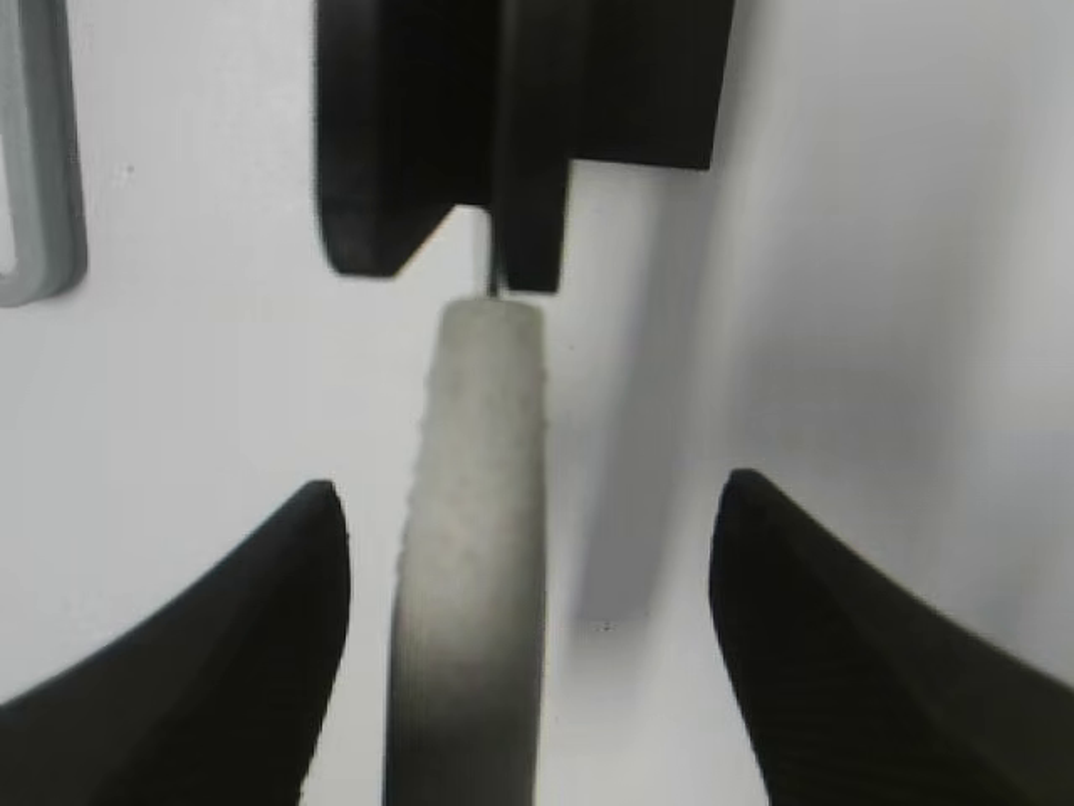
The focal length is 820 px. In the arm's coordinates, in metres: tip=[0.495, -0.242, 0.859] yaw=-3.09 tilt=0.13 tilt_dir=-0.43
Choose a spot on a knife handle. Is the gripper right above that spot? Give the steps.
Knife handle: pixel (472, 553)
Going straight down, the gripper lands at: (532, 544)
Gap right in the image ≈ -0.003 m
Gap up in the image ≈ 0.023 m
Image right, in the arm's axes = (cos(yaw), sin(yaw)) = (cos(-3.09), sin(-3.09)) = (-0.999, -0.052)
Image up, in the arm's axes = (-sin(yaw), cos(yaw)) = (0.052, -0.999)
Move = gap right × image right + gap up × image up = -0.003 × (-0.999, -0.052) + 0.023 × (0.052, -0.999) = (0.004, -0.023) m
Target = tip + move = (0.495, -0.242) + (0.004, -0.023) = (0.499, -0.265) m
Distance to move = √(0.004² + (-0.023)²) = 0.023 m
Lined up (within 0.02 m)? 0.023 ≥ 0.02, so no
